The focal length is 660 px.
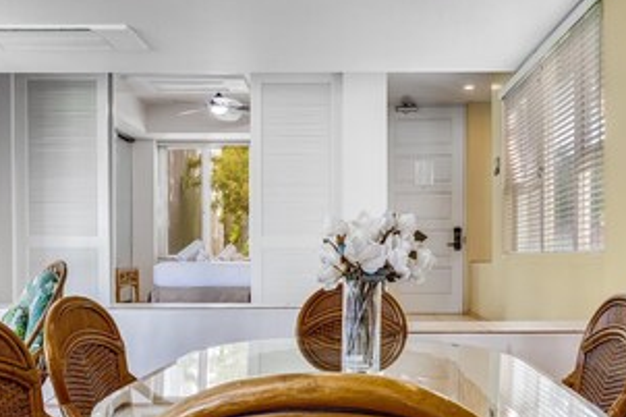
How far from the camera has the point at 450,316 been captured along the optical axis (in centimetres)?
700

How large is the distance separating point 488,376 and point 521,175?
12.0 feet

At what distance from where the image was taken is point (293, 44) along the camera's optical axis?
443 centimetres

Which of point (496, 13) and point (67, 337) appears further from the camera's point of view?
point (496, 13)

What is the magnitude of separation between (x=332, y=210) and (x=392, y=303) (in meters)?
2.91

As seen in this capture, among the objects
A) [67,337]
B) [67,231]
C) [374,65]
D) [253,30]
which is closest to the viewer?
[67,337]

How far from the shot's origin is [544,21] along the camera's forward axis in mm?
3925

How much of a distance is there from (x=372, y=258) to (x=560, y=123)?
9.48ft

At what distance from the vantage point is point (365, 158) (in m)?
5.37

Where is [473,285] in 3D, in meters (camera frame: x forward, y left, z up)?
(6.97, -1.73, -0.83)

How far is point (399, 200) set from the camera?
23.9 ft

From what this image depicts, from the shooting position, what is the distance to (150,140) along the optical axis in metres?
8.07

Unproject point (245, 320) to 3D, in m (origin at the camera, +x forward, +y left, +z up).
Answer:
(3.86, 0.39, -0.66)

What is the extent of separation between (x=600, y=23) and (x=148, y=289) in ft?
20.5

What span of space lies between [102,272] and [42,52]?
6.74ft

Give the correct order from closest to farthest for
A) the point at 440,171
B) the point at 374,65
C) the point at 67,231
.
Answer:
the point at 374,65 → the point at 67,231 → the point at 440,171

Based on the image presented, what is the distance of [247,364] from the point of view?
1.91 meters

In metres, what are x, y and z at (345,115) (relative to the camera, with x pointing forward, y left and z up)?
(5.39, -0.27, 0.74)

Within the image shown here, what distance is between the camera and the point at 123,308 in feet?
13.4

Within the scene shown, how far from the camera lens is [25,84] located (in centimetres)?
608

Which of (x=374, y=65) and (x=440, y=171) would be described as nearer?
(x=374, y=65)

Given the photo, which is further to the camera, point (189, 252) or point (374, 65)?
point (189, 252)

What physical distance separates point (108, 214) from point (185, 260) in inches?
43.3
